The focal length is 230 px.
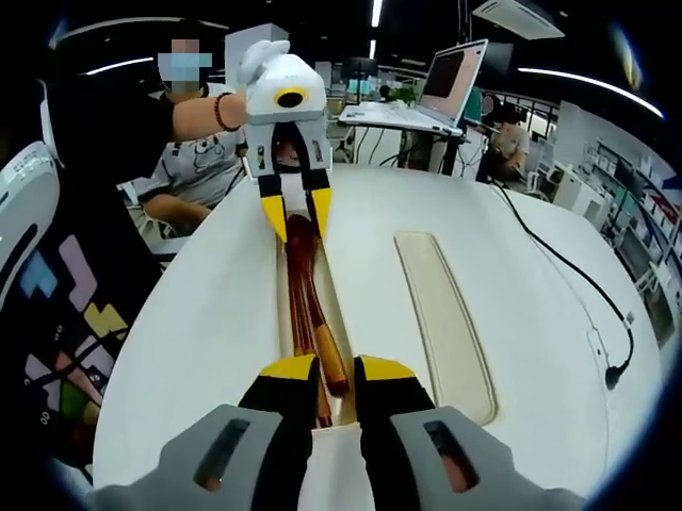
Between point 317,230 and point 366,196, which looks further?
point 366,196

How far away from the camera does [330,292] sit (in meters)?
0.210

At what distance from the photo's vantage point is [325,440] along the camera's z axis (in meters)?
0.111

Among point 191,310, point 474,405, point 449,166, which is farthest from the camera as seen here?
point 449,166

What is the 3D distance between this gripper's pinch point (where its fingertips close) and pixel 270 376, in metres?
0.061

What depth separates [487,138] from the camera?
1395 mm

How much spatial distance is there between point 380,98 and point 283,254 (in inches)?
158.09

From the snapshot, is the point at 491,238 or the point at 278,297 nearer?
the point at 278,297

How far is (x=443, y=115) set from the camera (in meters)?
0.408

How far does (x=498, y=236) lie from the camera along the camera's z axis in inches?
11.62

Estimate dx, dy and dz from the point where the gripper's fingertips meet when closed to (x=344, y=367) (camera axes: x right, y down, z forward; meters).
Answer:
(-0.007, 0.028, 0.025)

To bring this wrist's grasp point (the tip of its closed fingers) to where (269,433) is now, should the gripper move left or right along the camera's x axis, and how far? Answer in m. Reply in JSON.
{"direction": "left", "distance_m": 0.031}

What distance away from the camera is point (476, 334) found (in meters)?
0.170

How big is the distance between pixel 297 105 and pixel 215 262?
0.190 metres

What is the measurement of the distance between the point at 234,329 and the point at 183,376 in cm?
6.5

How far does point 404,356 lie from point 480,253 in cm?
18.9

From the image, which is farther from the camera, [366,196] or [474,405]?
[366,196]

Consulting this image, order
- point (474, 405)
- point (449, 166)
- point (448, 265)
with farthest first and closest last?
1. point (449, 166)
2. point (448, 265)
3. point (474, 405)

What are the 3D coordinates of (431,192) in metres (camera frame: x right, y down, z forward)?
(0.177, -0.121, 0.393)

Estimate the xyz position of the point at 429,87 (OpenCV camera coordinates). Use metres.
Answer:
(0.279, -0.512, 0.501)

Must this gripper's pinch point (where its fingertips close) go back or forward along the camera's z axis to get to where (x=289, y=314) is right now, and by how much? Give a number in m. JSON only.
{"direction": "forward", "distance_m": 0.061}

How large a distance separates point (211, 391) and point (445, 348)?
0.194 m

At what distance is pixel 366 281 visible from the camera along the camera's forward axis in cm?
22.2

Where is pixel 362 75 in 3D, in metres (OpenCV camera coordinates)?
(0.404, -2.989, 2.817)

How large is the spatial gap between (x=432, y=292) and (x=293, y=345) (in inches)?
5.63

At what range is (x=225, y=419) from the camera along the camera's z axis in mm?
50

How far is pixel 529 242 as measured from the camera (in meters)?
0.291
